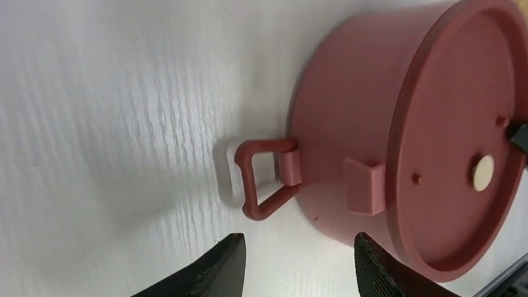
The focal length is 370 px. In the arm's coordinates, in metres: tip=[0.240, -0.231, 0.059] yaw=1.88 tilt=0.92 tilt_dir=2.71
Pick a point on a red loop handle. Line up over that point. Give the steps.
Red loop handle: at (254, 210)
Where the gripper would land: (233, 216)
Gap right in the picture ≈ 0.002 m
Gap up in the picture ≈ 0.006 m
Picture right, in the arm's axes = (cos(yaw), sin(yaw)) = (cos(1.88), sin(1.88)) = (-0.304, 0.953)
Picture up, in the arm's axes = (-sin(yaw), cos(yaw)) = (-0.953, -0.304)
Move = gap right × picture right + gap up × picture up = 0.002 × (-0.304, 0.953) + 0.006 × (-0.953, -0.304) = (-0.006, 0.000) m
Target = tip + move = (0.240, -0.231) + (-0.006, 0.000) = (0.234, -0.231) m
Distance to move = √((-0.006)² + 0.000²) = 0.006 m
Lined up before the move (within 0.02 m)? 0.006 < 0.02, so yes
